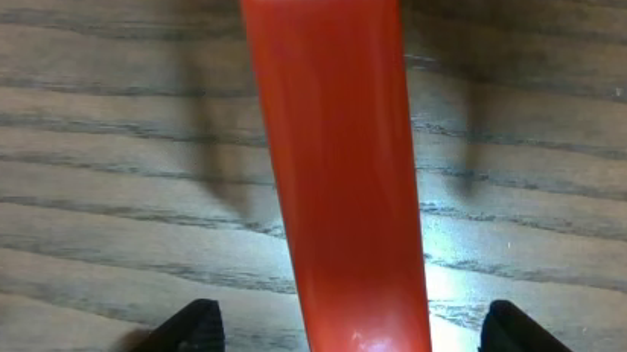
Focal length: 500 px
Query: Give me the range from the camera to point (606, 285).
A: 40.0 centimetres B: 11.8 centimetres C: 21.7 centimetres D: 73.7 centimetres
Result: B: 11.8 centimetres
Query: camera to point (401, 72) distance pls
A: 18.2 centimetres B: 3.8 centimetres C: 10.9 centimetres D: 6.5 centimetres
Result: D: 6.5 centimetres
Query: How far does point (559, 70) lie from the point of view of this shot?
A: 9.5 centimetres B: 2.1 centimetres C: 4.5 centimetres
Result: A: 9.5 centimetres
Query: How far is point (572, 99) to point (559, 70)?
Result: 0.7 centimetres
